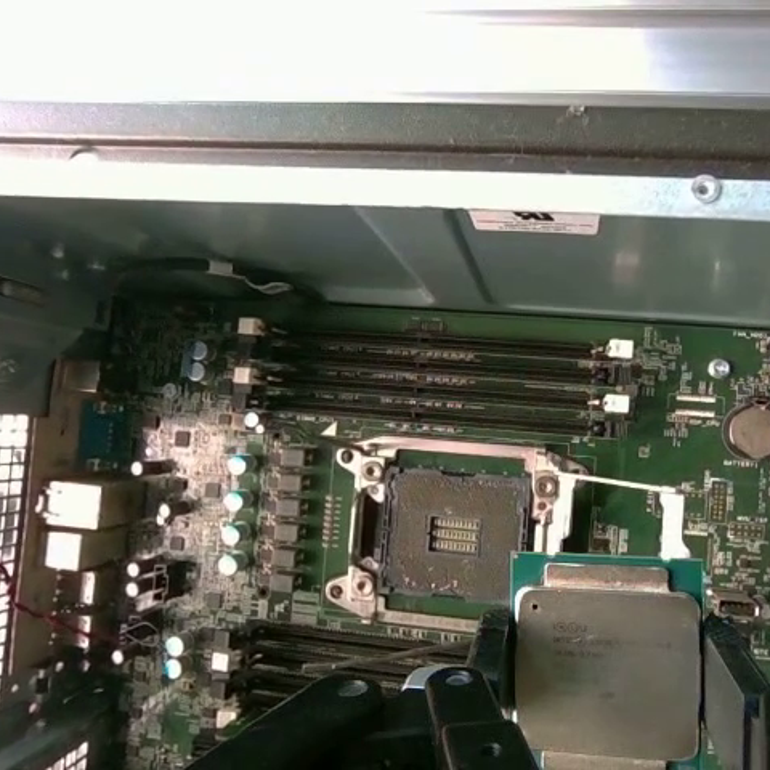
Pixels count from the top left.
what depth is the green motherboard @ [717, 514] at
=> Roughly 24.4 centimeters from the viewpoint.
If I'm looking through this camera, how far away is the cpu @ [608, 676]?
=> Maybe 14.6 centimeters.
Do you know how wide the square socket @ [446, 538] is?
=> About 5.6 centimeters, judging by the image.
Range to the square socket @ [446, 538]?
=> The square socket @ [446, 538] sits about 25.4 centimeters away.
